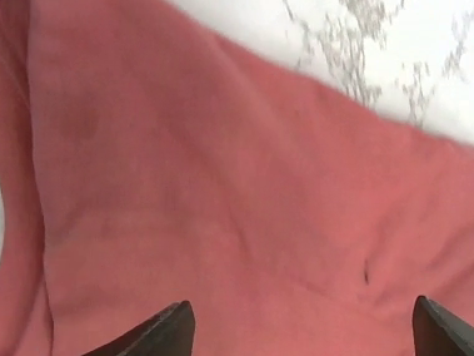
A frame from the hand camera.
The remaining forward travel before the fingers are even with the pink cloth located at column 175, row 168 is 3in.
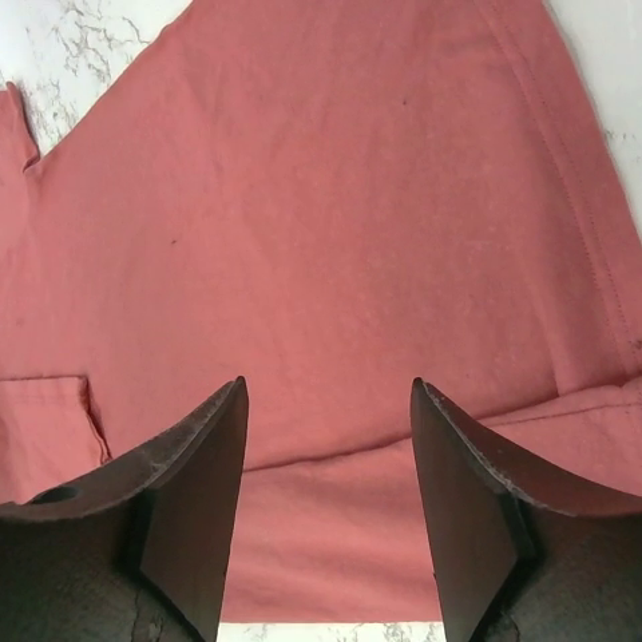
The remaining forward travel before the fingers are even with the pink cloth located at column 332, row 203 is 6in.
